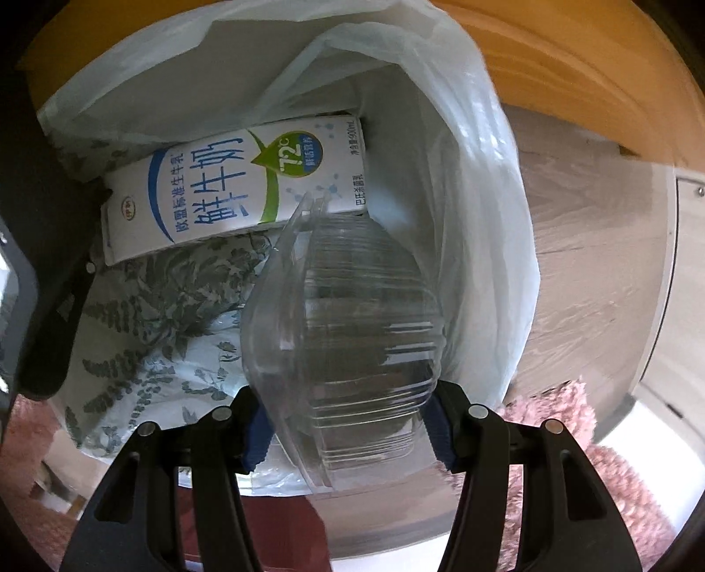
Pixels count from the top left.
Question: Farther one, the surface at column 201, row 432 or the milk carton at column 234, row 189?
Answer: the milk carton at column 234, row 189

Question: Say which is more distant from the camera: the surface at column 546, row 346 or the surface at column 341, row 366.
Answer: the surface at column 546, row 346

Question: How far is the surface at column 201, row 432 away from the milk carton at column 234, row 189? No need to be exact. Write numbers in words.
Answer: five inches

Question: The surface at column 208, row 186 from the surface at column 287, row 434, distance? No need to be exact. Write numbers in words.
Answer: six inches

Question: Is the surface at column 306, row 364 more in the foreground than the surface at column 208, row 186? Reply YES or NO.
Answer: YES

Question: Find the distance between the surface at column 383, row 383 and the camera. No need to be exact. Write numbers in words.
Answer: four inches

